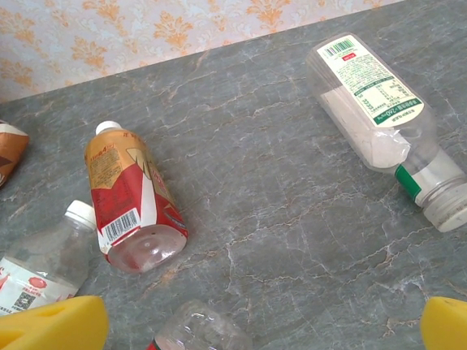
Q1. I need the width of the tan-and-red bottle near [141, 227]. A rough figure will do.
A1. approx. 7 cm

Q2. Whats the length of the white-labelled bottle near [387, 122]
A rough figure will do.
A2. approx. 20 cm

